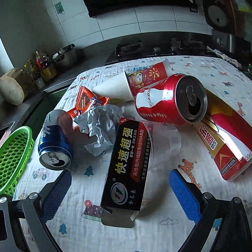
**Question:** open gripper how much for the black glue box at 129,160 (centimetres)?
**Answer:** 4.3

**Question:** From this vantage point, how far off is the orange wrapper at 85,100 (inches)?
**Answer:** 9.7

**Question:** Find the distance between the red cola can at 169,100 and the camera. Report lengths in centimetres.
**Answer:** 11.5

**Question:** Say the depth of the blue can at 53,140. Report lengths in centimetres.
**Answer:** 17.1

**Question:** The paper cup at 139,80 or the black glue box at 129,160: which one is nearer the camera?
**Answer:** black glue box

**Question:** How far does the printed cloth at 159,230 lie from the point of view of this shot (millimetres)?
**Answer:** 109

